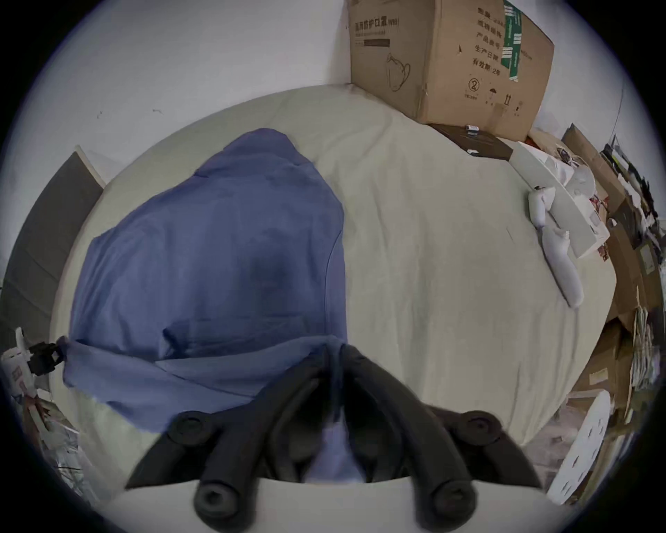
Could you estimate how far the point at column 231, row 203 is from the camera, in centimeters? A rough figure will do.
23 centimetres

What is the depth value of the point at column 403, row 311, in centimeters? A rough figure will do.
16 centimetres

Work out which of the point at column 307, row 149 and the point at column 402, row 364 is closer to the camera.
The point at column 402, row 364

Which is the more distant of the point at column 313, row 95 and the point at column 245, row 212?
The point at column 313, row 95

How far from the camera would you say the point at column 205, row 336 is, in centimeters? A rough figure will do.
16 centimetres

